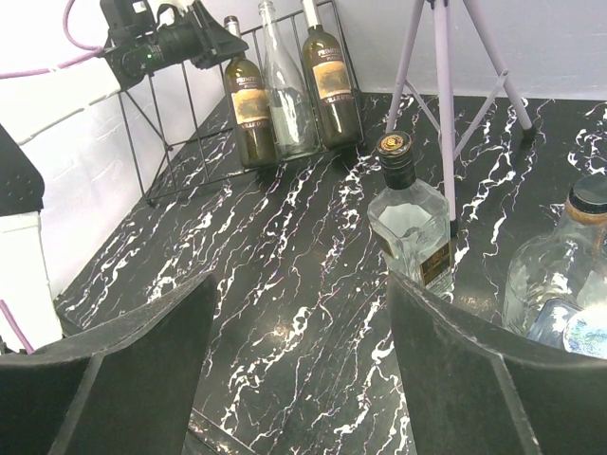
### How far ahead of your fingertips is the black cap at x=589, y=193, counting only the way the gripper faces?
Around 4.0 inches

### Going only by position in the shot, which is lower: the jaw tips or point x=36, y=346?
Point x=36, y=346

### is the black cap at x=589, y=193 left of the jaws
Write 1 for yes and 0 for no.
0

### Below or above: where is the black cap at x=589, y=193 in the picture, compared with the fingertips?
Above

